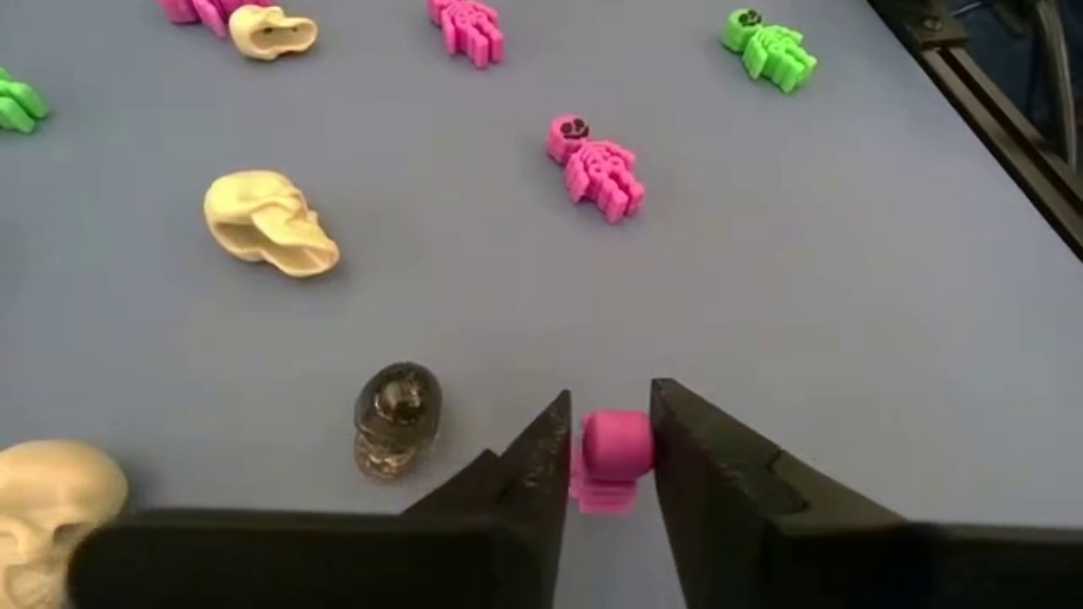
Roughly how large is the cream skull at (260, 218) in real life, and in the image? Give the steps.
Actual size ≈ 3.0 cm
Edge pixels: (231, 174), (299, 277)
Size in pixels = √((299 - 231)² + (277 - 174)²) = 123 px
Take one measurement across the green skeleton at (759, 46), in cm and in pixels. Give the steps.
Actual size ≈ 3.4 cm
Edge pixels: (725, 29), (811, 72)
Size in pixels = √((811 - 725)² + (72 - 29)²) = 96 px
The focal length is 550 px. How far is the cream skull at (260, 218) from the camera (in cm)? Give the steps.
Distance = focal length × actual size / size in pixels = 550 × 3.0 / 123 = 13.4 cm
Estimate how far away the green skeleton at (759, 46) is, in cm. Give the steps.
Distance = focal length × actual size / size in pixels = 550 × 3.4 / 96 = 19.5 cm
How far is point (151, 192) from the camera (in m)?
0.15
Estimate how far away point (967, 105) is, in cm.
19.6
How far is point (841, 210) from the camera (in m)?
0.17
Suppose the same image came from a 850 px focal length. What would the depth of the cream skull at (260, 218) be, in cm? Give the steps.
Distance = focal length × actual size / size in pixels = 850 × 3.0 / 123 = 20.7 cm
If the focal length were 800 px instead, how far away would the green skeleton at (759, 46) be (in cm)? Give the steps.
Distance = focal length × actual size / size in pixels = 800 × 3.4 / 96 = 28.3 cm
